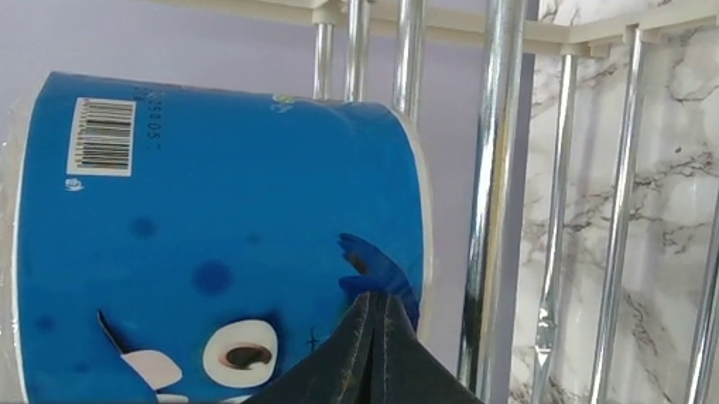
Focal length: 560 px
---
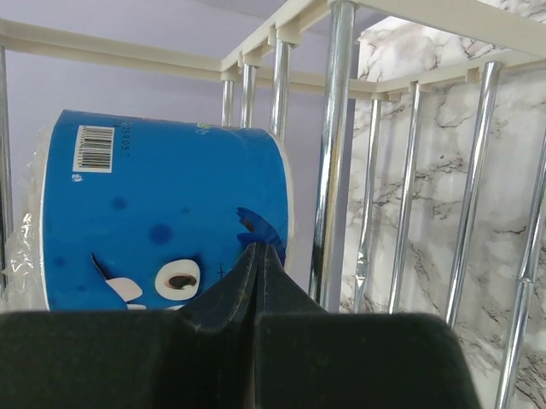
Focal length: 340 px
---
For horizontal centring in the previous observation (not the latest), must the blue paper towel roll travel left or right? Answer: right
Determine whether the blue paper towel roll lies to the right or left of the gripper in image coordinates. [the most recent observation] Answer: left
